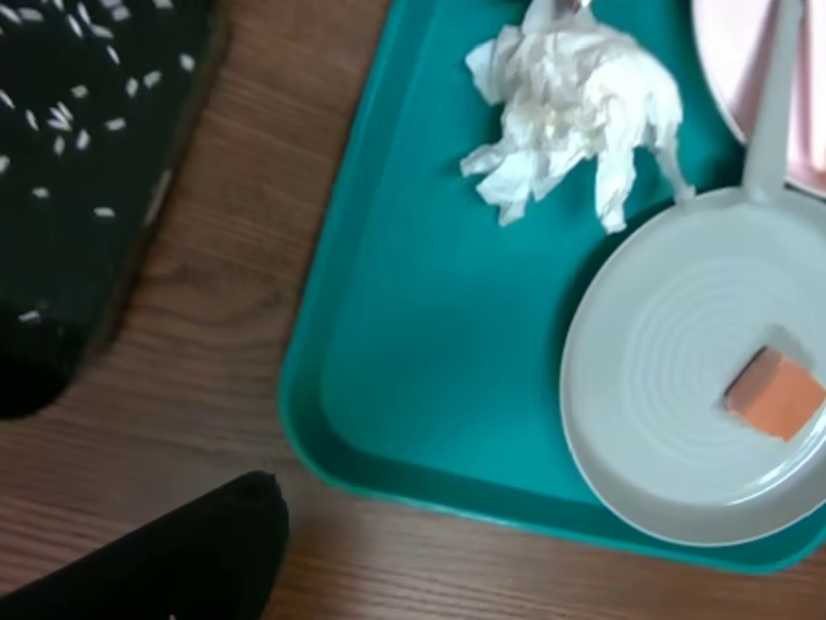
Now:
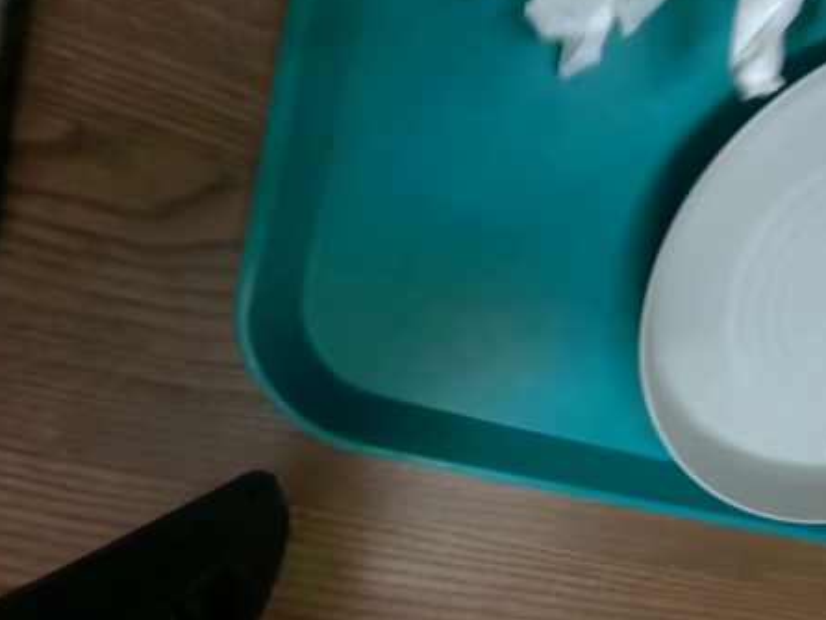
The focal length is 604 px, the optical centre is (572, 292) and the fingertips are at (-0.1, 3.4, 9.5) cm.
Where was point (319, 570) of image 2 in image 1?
[313, 619]
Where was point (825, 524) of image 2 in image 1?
[724, 547]
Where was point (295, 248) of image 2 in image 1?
[322, 341]
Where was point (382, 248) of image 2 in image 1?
[380, 340]
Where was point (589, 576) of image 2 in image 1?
[537, 618]
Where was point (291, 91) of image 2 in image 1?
[332, 238]
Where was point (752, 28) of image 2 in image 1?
[607, 196]
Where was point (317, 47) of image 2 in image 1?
[349, 212]
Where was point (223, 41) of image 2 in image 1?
[286, 211]
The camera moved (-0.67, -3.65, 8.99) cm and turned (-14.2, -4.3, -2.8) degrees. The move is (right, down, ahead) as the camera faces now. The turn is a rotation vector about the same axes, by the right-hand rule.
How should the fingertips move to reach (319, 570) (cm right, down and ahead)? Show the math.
In image 1: (313, 619)
Lens distortion: small
Without the rotation = (313, 619) rotated by (14.2, 4.3, 2.8) degrees = (375, 429)
Parallax in y = 429 - 570 = -141 px
Pixels from centre = 429 - 292 = 137 px
Depth = (focal length * move down - pixels from centre * move ahead) / parallax = (604 * (-3.65) - 137 * 8.99) / (-141) = (-2204.6 - 1231.63) / (-141) = -3436.23 / (-141) = 24.4 cm
Right of the camera ≈ -10.3 cm
Down from the camera ≈ 11.3 cm
From the fingertips = (right, down, depth) - fingertips = (-10.3, 11.3, 24.4) - (-0.1, 3.4, 9.5) = (-10.2, 7.9, 14.9) cm
Would the fingertips close on that exact spot? no
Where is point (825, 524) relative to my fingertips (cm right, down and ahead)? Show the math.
In image 1: (724, 547)
Lens distortion: small
Without the rotation = (724, 547) rotated by (14.2, 4.3, 2.8) degrees = (752, 395)
Parallax in y = 395 - 524 = -129 px
Pixels from centre = 395 - 292 = 103 px
Depth = (focal length * move down - pixels from centre * move ahead) / parallax = (604 * (-3.65) - 103 * 8.99) / (-129) = (-2204.6 - 925.97) / (-129) = -3130.57 / (-129) = 24.3 cm
Right of the camera = (x - centre x) * depth / focal length = (825 - 572) * 24.3 / 604 = 10.2 cm
Down from the camera = (y - centre y) * depth / focal length = (524 - 292) * 24.3 / 604 = 9.3 cm
From the fingertips = (right, down, depth) - fingertips = (10.2, 9.3, 24.3) - (-0.1, 3.4, 9.5) = (10.3, 5.9, 14.8) cm
Would the fingertips close on that exact spot? no
